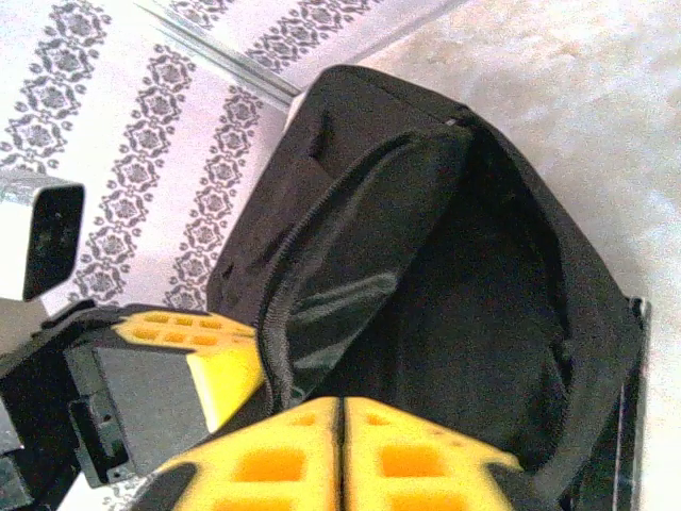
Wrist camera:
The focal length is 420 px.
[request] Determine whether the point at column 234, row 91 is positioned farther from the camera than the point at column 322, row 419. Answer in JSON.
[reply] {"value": true}
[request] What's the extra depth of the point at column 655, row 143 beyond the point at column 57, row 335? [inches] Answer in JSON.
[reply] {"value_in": 4.3}
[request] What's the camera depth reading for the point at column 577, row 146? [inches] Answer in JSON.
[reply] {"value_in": 12.3}
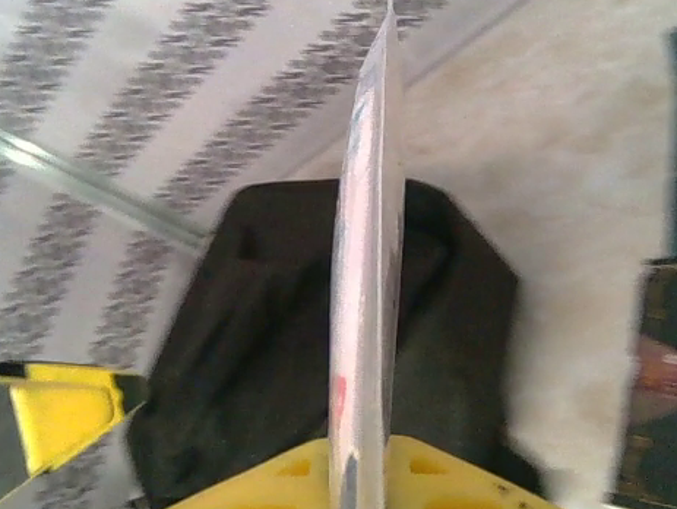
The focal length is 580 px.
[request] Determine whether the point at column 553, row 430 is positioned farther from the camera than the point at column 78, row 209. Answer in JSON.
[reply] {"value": false}
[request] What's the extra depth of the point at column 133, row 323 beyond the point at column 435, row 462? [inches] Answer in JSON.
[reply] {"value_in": 33.2}
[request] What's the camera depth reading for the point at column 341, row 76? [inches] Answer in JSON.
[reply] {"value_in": 28.1}
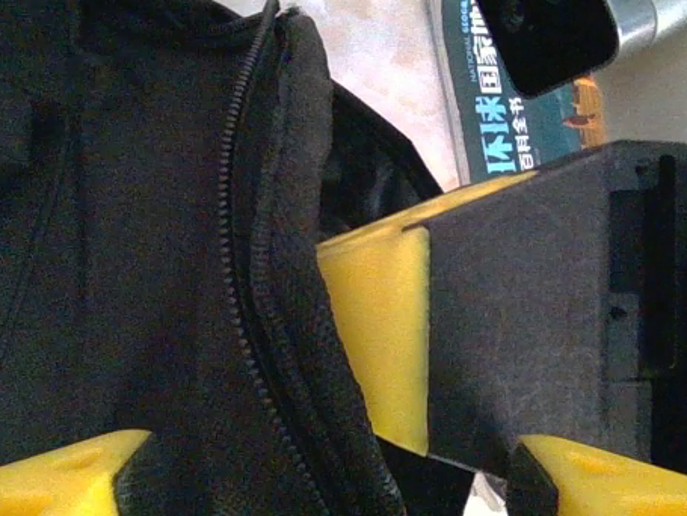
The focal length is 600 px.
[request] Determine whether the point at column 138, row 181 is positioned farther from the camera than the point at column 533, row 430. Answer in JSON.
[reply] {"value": true}
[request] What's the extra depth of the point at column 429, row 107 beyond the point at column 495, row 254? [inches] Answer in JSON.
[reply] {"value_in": 11.1}
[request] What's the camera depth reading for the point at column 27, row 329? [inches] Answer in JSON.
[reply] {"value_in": 9.1}
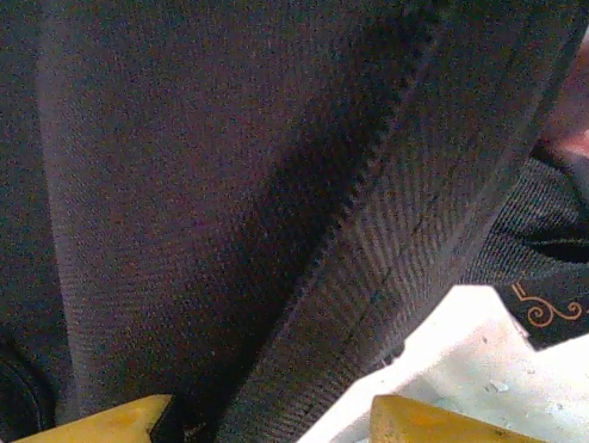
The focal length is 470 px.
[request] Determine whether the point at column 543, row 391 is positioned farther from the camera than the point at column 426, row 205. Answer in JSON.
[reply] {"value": true}
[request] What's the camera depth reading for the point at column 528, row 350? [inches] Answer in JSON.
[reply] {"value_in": 7.7}
